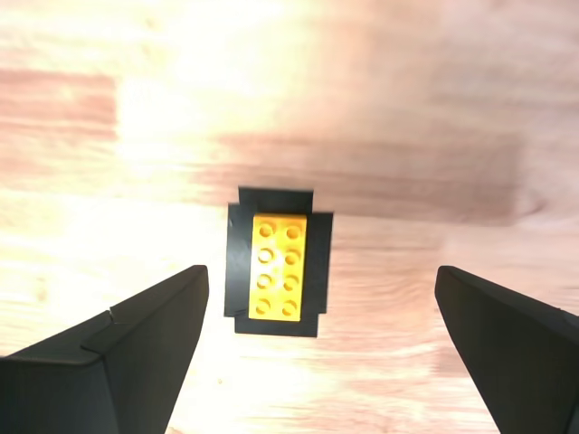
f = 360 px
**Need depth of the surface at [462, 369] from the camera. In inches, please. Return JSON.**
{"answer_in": 10.2}

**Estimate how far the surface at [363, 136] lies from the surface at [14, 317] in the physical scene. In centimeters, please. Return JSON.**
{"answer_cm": 27.3}

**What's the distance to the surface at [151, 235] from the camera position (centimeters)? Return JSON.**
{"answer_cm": 24.3}

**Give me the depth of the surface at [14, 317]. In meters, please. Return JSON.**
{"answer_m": 0.250}

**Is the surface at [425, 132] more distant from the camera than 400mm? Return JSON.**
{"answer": false}

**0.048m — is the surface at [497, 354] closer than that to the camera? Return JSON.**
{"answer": false}

